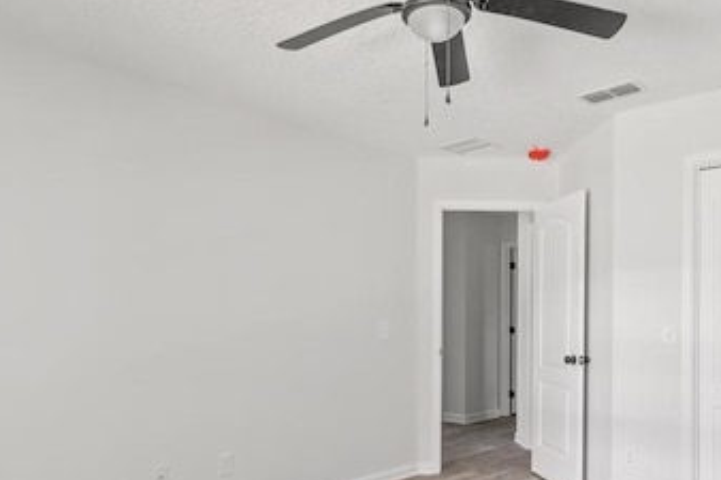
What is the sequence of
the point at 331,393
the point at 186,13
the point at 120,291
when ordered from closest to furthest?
the point at 186,13 < the point at 120,291 < the point at 331,393

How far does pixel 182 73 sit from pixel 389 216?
193 centimetres

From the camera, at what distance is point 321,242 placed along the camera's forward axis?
436 cm

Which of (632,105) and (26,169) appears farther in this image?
(632,105)

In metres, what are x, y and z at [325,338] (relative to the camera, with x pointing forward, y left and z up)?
(4.31, 0.24, -0.70)

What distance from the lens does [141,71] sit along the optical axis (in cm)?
350

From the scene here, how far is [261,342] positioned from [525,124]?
2.25 meters

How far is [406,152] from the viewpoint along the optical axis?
494cm

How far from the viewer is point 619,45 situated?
3.01m

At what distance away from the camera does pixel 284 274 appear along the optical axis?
4110 millimetres

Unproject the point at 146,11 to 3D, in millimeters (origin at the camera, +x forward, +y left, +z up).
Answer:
(2792, 901, 950)

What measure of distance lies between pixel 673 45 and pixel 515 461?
3.53m

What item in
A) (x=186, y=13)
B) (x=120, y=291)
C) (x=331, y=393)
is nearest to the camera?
(x=186, y=13)

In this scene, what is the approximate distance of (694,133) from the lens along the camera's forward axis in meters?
3.66

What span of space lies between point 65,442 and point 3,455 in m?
0.27

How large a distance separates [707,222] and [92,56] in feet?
11.5

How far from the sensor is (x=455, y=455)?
5.39 metres

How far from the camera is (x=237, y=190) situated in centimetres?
392

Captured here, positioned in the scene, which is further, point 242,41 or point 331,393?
point 331,393

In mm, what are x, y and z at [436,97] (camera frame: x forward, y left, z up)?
(3706, -450, 814)

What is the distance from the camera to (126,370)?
3.32 meters

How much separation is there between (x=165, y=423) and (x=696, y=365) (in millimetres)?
3099

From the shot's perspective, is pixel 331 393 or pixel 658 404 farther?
pixel 331 393
